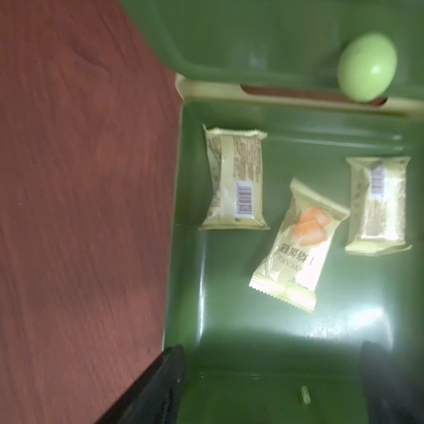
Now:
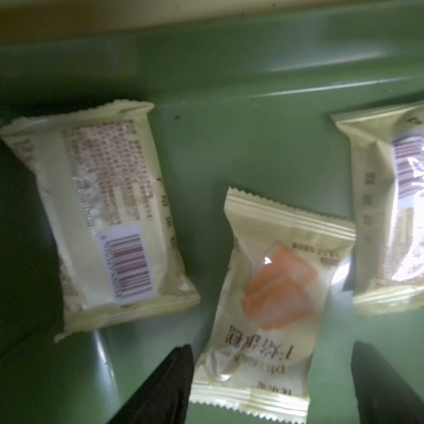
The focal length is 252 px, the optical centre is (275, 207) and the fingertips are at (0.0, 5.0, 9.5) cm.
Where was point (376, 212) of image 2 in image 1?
[360, 201]
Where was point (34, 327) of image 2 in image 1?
[190, 221]
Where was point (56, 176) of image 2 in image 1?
[227, 153]
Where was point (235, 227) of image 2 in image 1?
[294, 193]
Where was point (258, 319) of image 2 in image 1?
[299, 239]
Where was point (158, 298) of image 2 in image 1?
[253, 219]
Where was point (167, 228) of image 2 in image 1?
[262, 188]
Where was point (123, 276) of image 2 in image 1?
[241, 204]
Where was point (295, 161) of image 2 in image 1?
[324, 173]
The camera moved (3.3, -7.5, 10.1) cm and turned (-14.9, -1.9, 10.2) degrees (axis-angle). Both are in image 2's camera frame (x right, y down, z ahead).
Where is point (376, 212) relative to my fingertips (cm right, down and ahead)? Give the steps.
Match in image 1: (360, 201)
Lens distortion: small
Without the rotation = (360, 201) rotated by (14.9, 1.9, -10.2) degrees = (365, 116)
Disparity in y = 116 − 212 = -96 px
Pixels from centre = 116 − 207 = -91 px
Depth = (focal length × move down − pixels from centre × move ahead) ÷ disparity = (252 × (-7.5) − (-91) × 10.1) ÷ (-96) = (-1890 − (-919.1)) ÷ (-96) = -970.9 ÷ (-96) = 10.1 cm
Right of the camera = (x − centre x) × depth ÷ focal length = (376 − 275) × 10.1 ÷ 252 = 4.0 cm
Down from the camera = (y − centre y) × depth ÷ focal length = (212 − 207) × 10.1 ÷ 252 = 0.2 cm
From the fingertips = (right, down, depth) − fingertips = (4.0, 0.2, 10.1) − (0.0, 5.0, 9.5) = (4.0, -4.8, 0.6) cm
Is that point where the fingertips would close? no
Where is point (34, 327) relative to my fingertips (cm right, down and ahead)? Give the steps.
Match in image 1: (190, 221)
Lens distortion: small
Without the rotation = (190, 221) rotated by (14.9, 1.9, -10.2) degrees = (196, 170)
Disparity in x = 196 − 34 = 162 px
Pixels from centre = 196 − 275 = -79 px
Depth = (focal length × move right − pixels from centre × move ahead) ÷ disparity = (252 × 3.3 − (-79) × 10.1) ÷ 162 = (831.6 − (-797.9)) ÷ 162 = 1629.5 ÷ 162 = 10.1 cm
Right of the camera ≈ -9.7 cm
Down from the camera ≈ 4.5 cm
From the fingertips = (right, down, depth) − fingertips = (-9.7, 4.5, 10.1) − (0.0, 5.0, 9.5) = (-9.7, -0.5, 0.6) cm
Is that point where the fingertips would close? no
